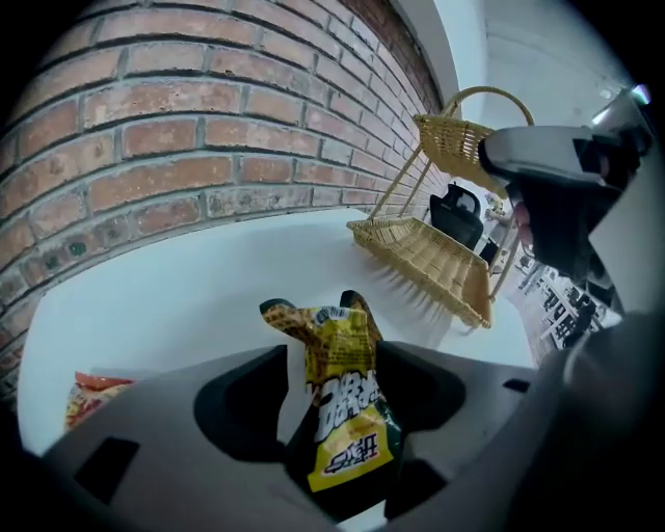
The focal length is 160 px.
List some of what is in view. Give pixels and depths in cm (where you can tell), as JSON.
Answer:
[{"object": "yellow snack packet", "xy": [348, 417]}, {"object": "white table", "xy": [188, 292], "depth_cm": 13.4}]

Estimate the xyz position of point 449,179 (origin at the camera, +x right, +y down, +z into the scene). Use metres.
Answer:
(1.855, -1.389, 1.926)

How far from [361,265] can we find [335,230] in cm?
12.6

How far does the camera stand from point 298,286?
182 mm

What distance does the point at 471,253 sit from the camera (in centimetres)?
28.4

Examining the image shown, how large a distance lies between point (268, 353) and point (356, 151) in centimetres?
50.5

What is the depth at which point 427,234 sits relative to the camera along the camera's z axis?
1.122 feet

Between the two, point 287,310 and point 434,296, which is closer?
point 287,310

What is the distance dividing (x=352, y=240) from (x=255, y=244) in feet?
0.60

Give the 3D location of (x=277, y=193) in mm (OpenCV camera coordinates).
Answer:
(-112, -156, 304)

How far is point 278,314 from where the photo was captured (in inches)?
3.48

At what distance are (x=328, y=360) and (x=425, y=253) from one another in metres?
0.30

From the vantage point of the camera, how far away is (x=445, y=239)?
31.9cm

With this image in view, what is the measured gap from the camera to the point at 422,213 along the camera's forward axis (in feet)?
4.97

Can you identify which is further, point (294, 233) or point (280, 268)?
point (294, 233)

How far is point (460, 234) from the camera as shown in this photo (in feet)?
2.71

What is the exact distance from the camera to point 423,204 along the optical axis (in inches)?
52.86
